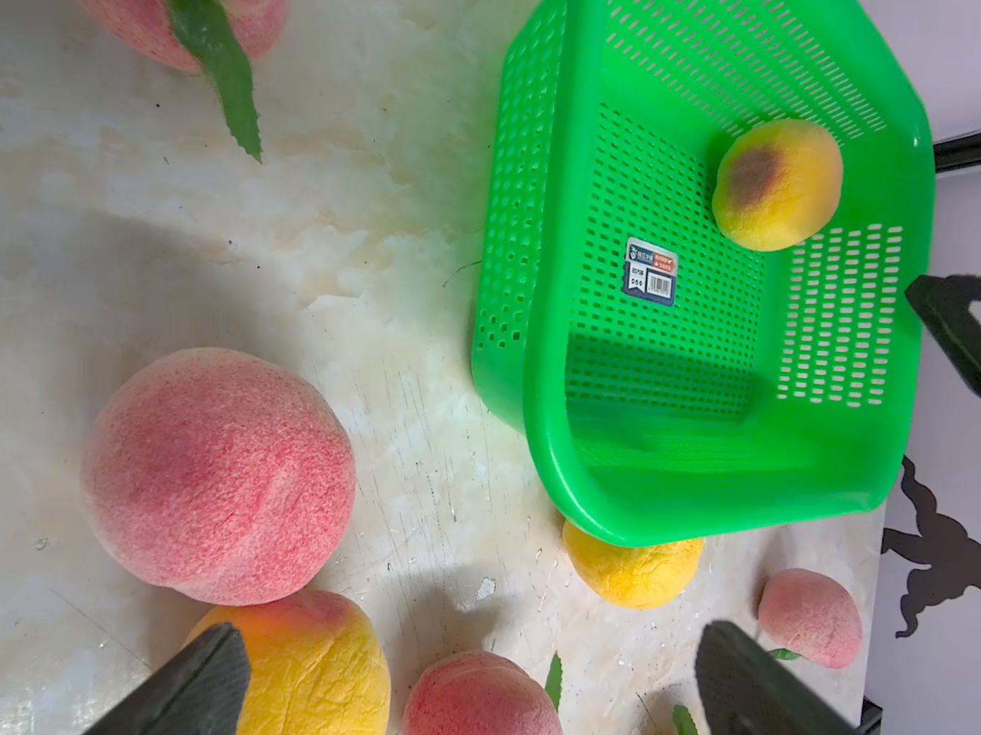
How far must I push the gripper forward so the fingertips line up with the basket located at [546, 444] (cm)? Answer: 6.7 cm
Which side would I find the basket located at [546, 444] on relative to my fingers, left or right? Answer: right
